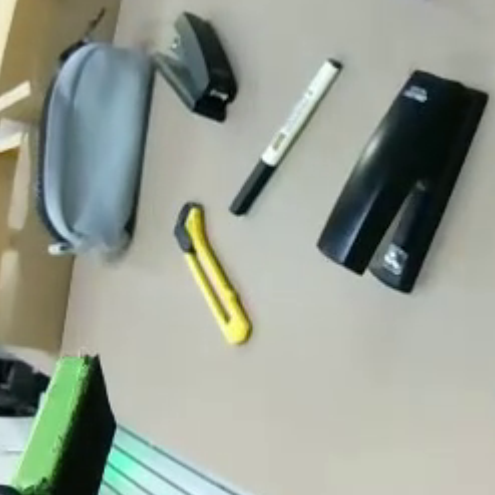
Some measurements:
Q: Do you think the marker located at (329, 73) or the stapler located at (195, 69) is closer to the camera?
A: The marker is in front.
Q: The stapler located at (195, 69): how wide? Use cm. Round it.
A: My estimate is 5 centimeters.
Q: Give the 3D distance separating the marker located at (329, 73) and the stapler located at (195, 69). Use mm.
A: Close to 151 millimeters.
